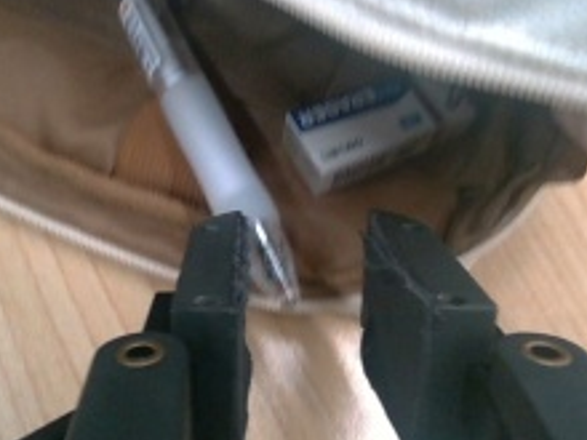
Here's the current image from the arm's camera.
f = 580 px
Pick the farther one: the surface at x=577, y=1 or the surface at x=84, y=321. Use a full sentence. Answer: Of the surface at x=577, y=1 and the surface at x=84, y=321, the more remote from the camera is the surface at x=84, y=321.
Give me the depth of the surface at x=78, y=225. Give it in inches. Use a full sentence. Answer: The surface at x=78, y=225 appears at a camera distance of 5.3 in.
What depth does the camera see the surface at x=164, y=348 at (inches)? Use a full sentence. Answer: Relative to the camera, the surface at x=164, y=348 sits at a depth of 2.7 in.
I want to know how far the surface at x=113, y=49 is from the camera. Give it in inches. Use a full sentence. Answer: The surface at x=113, y=49 is at a depth of 5.9 in.
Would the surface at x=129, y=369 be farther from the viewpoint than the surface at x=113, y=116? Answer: No
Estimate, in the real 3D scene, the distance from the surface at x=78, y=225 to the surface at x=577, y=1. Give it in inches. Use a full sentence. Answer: A straight line from the surface at x=78, y=225 to the surface at x=577, y=1 would be 4.3 in long.
